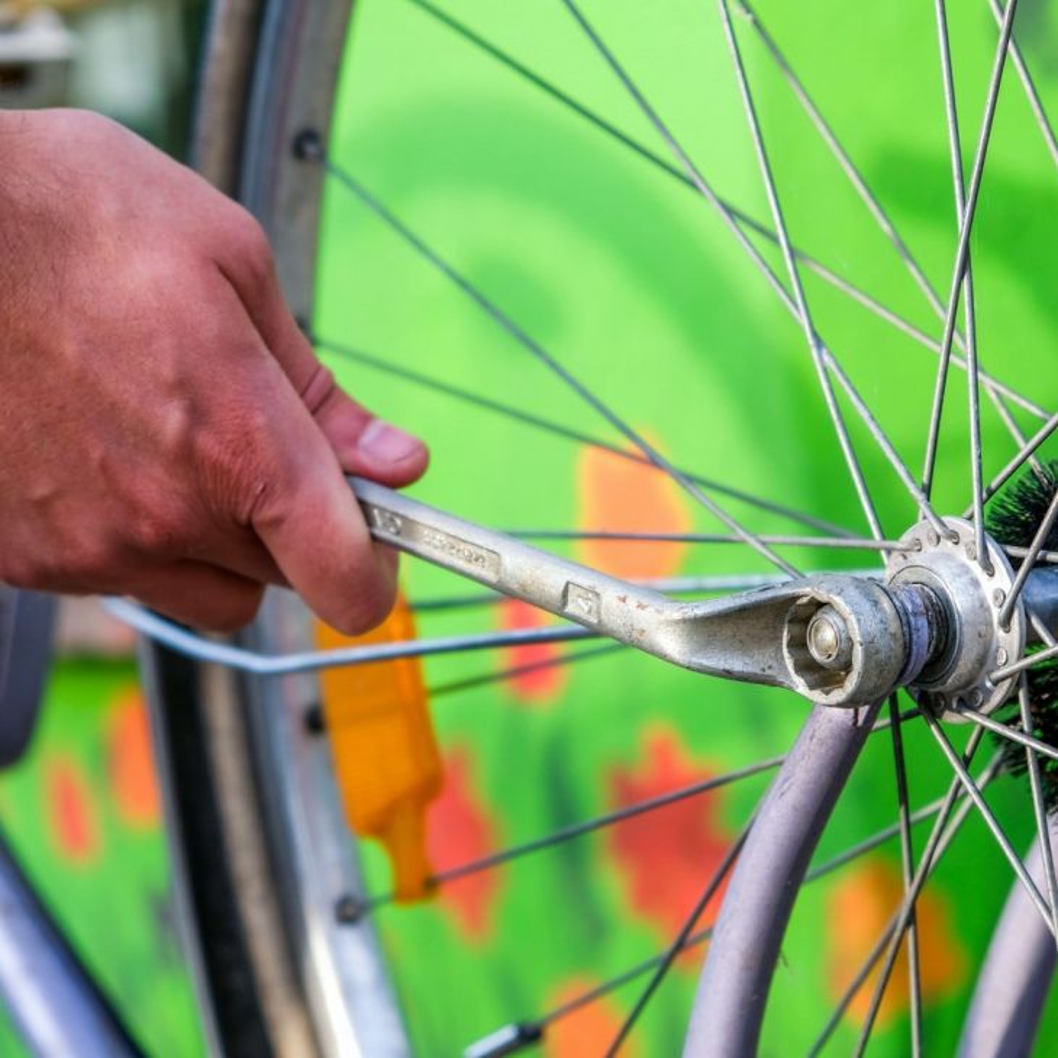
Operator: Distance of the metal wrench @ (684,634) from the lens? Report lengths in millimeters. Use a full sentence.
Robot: The range from the camera to the metal wrench @ (684,634) is 519 mm.
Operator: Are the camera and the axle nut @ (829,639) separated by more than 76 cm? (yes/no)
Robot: no
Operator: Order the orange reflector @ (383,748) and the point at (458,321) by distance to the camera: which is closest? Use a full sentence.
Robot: Of the orange reflector @ (383,748) and the point at (458,321), the one in front from the camera's view is the orange reflector @ (383,748).
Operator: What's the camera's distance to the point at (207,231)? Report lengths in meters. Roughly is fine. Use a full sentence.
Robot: The estimated depth of the point at (207,231) from the camera is 0.59 m.
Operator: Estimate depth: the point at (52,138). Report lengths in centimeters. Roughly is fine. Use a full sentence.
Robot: The depth of the point at (52,138) is 58 cm.
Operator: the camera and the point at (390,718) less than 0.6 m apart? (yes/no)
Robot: no
